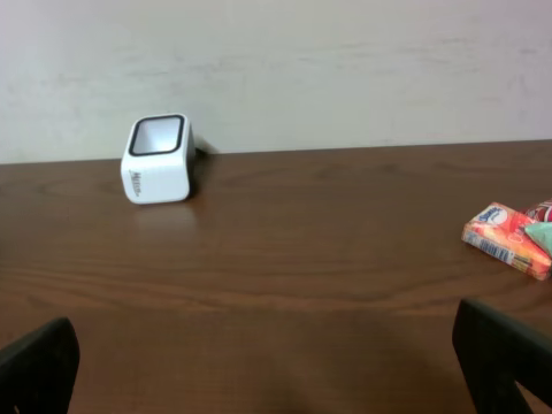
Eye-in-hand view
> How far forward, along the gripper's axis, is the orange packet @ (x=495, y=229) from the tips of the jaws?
9.1 in
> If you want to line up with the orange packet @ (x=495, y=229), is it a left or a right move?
right
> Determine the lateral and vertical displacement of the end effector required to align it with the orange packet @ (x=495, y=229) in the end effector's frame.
right by 8.7 in and down by 3.6 in
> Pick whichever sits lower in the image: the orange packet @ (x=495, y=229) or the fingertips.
the fingertips
